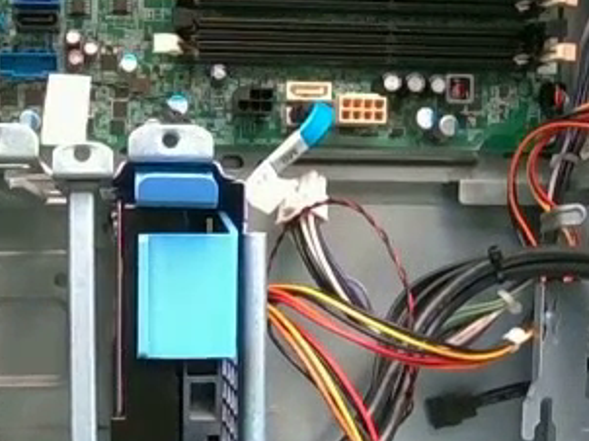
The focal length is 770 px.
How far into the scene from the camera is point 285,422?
0.323 metres

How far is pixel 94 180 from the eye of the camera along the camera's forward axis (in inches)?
6.14

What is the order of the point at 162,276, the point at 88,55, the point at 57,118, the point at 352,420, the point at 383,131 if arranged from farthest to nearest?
the point at 383,131, the point at 88,55, the point at 352,420, the point at 57,118, the point at 162,276

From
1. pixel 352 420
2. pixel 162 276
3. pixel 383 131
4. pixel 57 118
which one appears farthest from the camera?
pixel 383 131

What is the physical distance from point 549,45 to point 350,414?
0.161 meters

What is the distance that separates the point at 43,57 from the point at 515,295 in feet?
0.676

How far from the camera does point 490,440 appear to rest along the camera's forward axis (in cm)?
34.5

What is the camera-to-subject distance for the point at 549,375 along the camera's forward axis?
0.286 meters

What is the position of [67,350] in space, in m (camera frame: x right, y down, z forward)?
(-0.092, 0.053, 0.301)

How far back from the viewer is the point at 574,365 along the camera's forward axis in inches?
11.37

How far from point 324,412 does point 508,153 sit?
0.430 ft

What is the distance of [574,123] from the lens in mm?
302

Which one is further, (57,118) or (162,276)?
(57,118)

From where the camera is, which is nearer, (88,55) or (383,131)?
(88,55)

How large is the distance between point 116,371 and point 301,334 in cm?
10.5

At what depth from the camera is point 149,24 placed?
29.5 centimetres

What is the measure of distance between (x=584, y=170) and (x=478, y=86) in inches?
2.03

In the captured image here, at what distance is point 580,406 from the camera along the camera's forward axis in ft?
0.949

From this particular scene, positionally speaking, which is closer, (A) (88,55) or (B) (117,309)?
(B) (117,309)

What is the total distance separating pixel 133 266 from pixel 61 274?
0.154m

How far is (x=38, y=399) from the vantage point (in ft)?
0.977

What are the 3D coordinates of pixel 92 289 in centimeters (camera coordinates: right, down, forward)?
(-4.2, 1.4, 15.7)

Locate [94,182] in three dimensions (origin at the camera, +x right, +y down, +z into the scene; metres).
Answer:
(-0.041, -0.008, 0.157)
